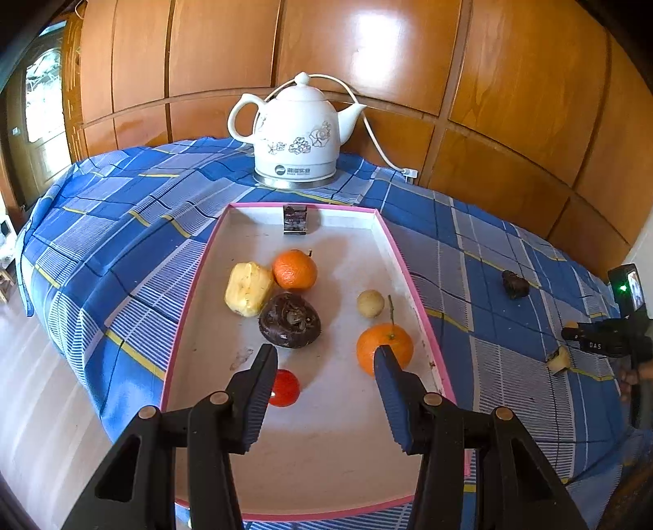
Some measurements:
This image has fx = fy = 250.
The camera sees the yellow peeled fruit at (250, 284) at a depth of 196 mm.
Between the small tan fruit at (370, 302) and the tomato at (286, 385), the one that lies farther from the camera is the small tan fruit.
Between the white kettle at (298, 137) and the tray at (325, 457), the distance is 389 mm.
